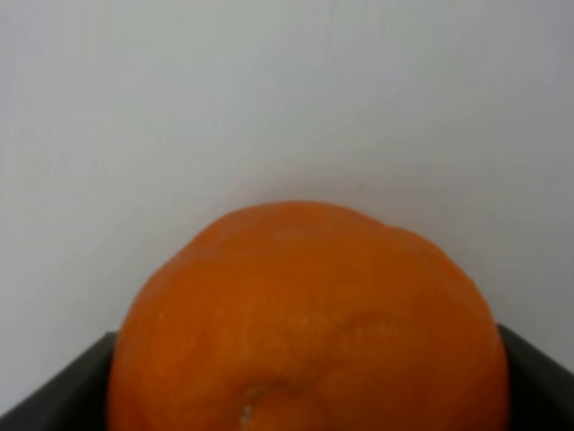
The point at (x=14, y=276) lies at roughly 5.2 inches from the camera.
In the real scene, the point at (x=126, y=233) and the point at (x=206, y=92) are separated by 1.5 inches, point to point.
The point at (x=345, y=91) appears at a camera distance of 4.5 inches.
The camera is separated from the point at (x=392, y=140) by 4.7 inches.
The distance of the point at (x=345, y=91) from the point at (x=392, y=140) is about 0.6 inches.
